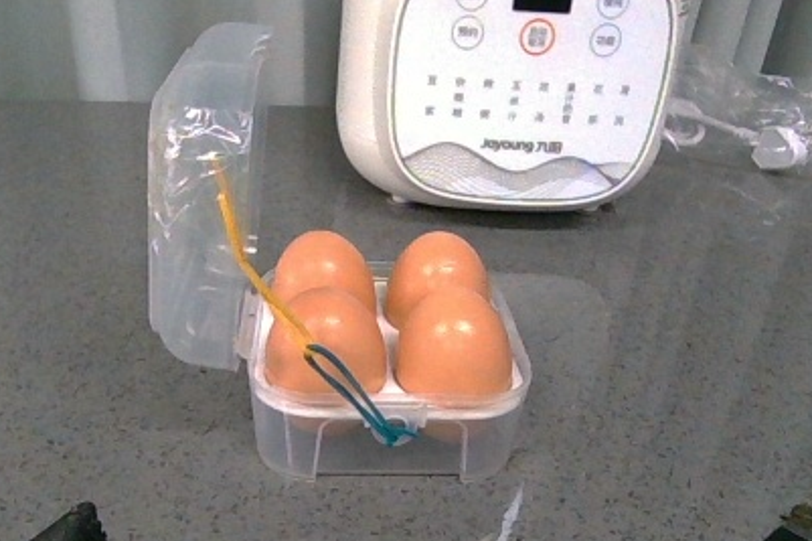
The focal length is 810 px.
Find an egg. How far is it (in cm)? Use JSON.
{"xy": [440, 260], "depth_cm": 31.6}
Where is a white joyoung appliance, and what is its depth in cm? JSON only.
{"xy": [513, 19], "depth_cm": 42.2}
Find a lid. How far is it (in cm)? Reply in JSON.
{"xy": [207, 120], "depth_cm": 22.5}
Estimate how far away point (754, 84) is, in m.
0.616
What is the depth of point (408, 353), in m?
0.285
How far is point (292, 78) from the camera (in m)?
0.710
